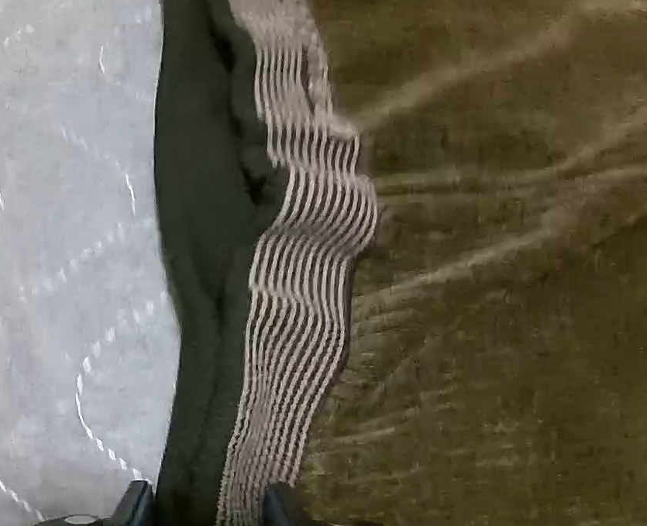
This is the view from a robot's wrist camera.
What's the distance to the surface at (29,510) from the camera position, in metres? Leave out the unit. Answer: 0.170
Say the depth of the surface at (25,120). Give it in metres. Leave out the unit. Answer: 0.227
Tell me how far into the scene the surface at (62,190) sits, measured from the camera. Give it in metres. Leave out the unit. Answer: 0.218
